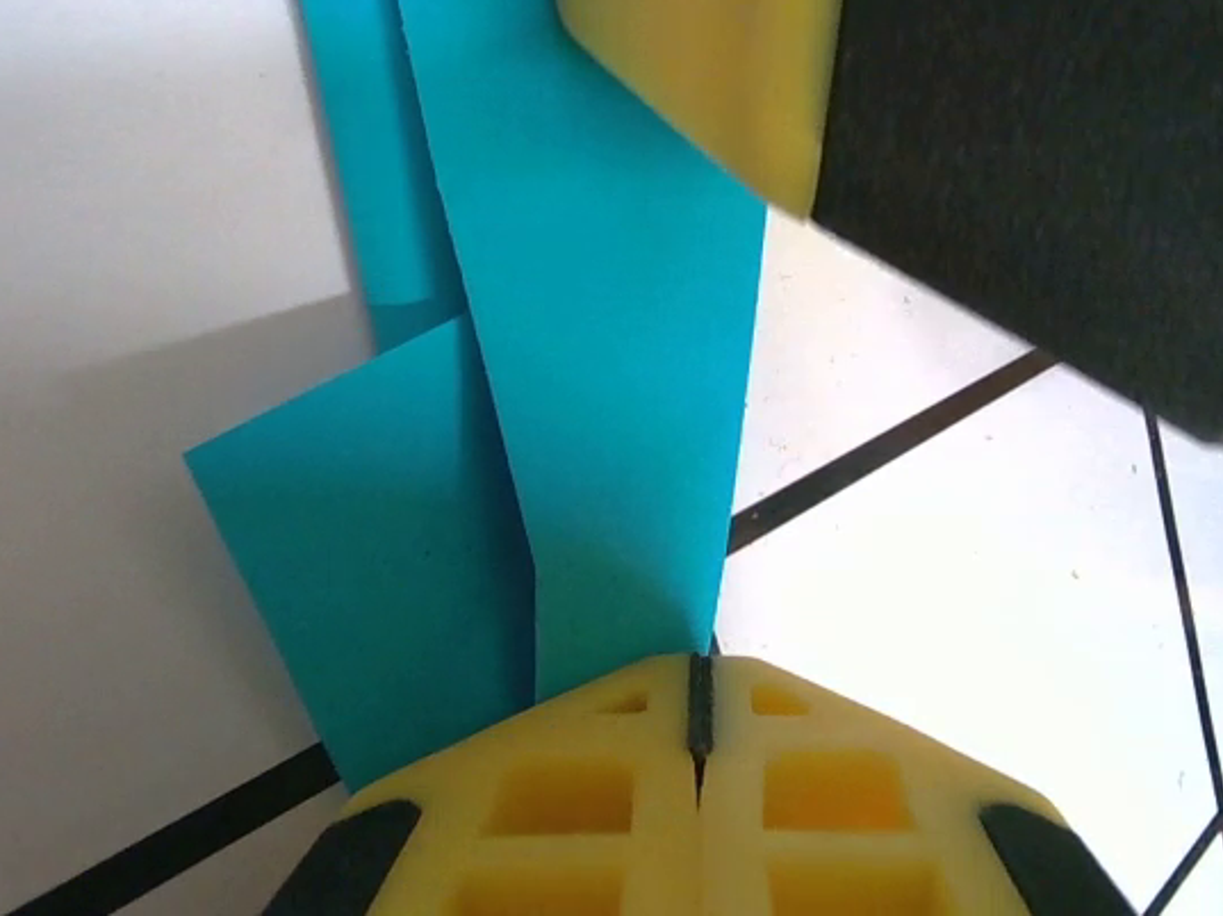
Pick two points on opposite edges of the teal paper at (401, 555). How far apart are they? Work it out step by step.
Actual span: about 2.2 cm
Edge pixels: (267, 622), (512, 502)
Apparent span = sqrt((512 - 267)^2 + (622 - 502)^2) = 273 px
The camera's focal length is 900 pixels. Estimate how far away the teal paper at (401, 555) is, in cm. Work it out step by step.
Depth = focal length * actual span / apparent span = 900 * 2.2 / 273 = 7.3 cm
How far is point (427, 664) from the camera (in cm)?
7.8
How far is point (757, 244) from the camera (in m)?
0.098
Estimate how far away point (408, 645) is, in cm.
7.8
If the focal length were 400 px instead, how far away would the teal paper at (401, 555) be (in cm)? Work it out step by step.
Depth = focal length * actual span / apparent span = 400 * 2.2 / 273 = 3.2 cm
